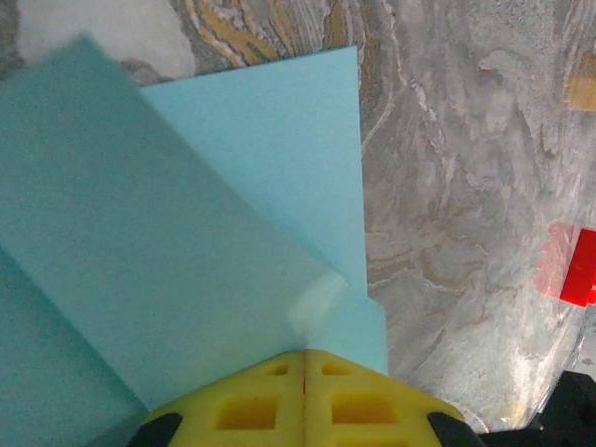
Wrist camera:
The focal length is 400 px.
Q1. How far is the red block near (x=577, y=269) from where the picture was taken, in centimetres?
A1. 32.9cm

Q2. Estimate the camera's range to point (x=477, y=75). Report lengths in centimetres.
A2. 12.1cm

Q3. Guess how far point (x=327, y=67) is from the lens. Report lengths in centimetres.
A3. 7.5cm

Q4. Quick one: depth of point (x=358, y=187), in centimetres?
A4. 9.2cm

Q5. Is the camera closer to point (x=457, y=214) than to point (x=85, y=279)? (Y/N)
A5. N

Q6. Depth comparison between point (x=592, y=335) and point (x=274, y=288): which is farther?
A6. point (x=592, y=335)

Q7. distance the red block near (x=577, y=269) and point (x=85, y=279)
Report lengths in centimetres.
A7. 38.4cm

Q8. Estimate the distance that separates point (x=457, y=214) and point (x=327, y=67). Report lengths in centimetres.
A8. 8.4cm

